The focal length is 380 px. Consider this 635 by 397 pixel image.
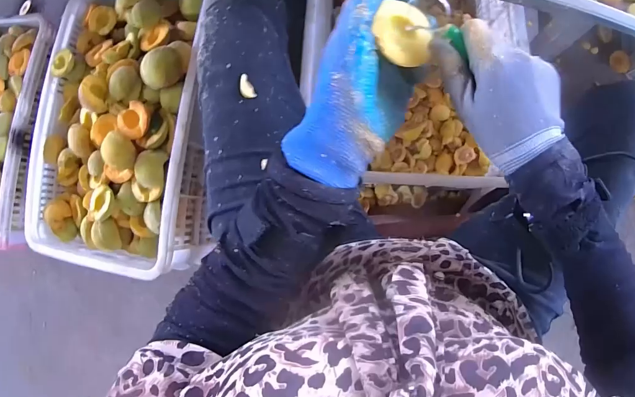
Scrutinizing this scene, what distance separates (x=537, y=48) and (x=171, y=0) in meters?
0.656

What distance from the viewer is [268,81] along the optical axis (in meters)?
0.420

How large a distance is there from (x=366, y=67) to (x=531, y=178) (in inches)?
5.60

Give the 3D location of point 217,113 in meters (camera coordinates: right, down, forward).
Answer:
(-0.115, -0.095, 0.418)

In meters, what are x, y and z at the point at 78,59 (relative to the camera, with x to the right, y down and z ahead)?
(-0.476, -0.256, 0.608)

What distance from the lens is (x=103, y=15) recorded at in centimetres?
58.6

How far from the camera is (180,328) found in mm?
279

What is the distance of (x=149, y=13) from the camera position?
1.819ft

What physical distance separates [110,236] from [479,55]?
0.607 meters

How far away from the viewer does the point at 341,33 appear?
24.1 cm

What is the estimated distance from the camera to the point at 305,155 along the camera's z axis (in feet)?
0.845

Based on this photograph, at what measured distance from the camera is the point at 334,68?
0.241 m

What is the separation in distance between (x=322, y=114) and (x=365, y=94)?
0.032 metres

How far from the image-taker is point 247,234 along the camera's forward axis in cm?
27.4

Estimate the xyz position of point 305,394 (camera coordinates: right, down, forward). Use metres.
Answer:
(-0.007, 0.099, 0.174)

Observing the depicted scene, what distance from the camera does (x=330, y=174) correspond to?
0.862ft

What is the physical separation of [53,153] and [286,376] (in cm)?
65.6
